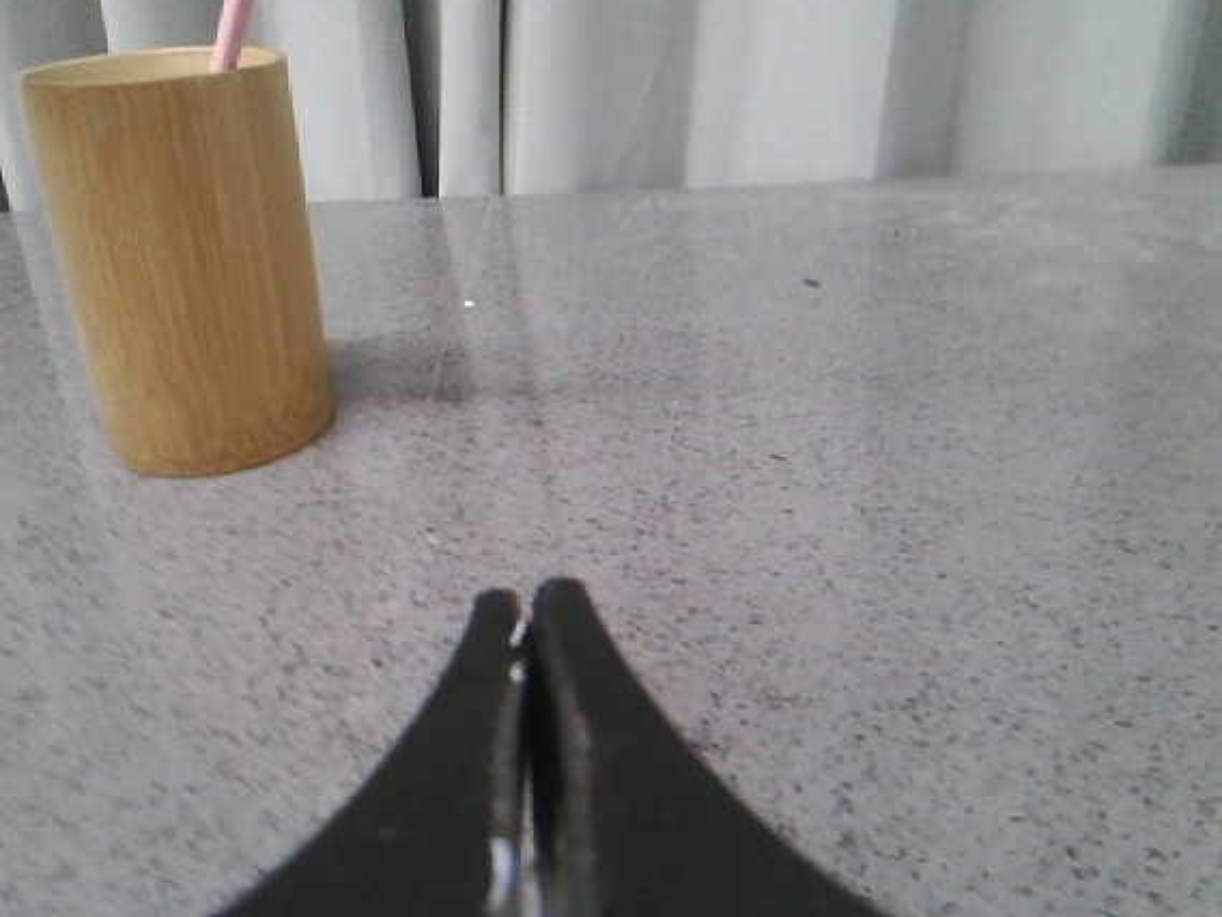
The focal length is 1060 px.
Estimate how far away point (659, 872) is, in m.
0.065
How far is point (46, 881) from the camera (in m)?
0.209
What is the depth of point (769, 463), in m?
0.344
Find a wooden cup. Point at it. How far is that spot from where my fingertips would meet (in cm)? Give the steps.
Where the fingertips would meet: at (553, 666), depth ≈ 11.7 cm
Wooden cup: at (168, 158), depth ≈ 30.9 cm
Ahead = object depth - fingertip depth = 30.9 - 11.7 = 19.2 cm
Right of the fingertips ≈ -10.7 cm
Down from the fingertips ≈ -9.5 cm
Total distance = √(ahead² + right² + down²) = √(19.2² + (-10.7)² + (-9.5)²) = 23.9 cm
